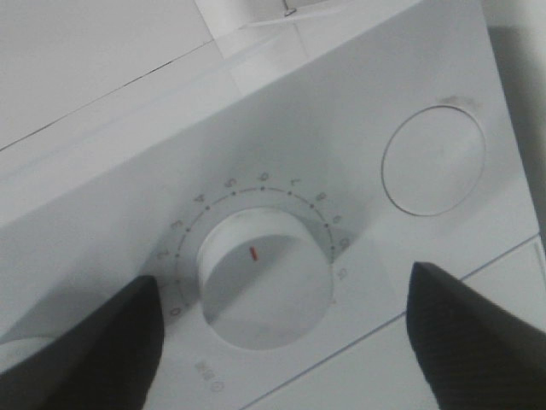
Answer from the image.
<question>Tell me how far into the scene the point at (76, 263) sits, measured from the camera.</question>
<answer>About 11.5 centimetres.</answer>
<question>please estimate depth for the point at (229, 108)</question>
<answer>Roughly 11.4 centimetres from the viewpoint.</answer>
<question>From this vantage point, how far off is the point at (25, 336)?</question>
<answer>It's about 11.6 centimetres away.</answer>
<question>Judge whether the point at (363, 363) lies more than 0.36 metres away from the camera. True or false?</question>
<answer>False.</answer>
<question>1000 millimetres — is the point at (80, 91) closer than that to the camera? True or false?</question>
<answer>True.</answer>
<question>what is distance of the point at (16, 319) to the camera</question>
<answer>Somewhere near 11.5 centimetres.</answer>
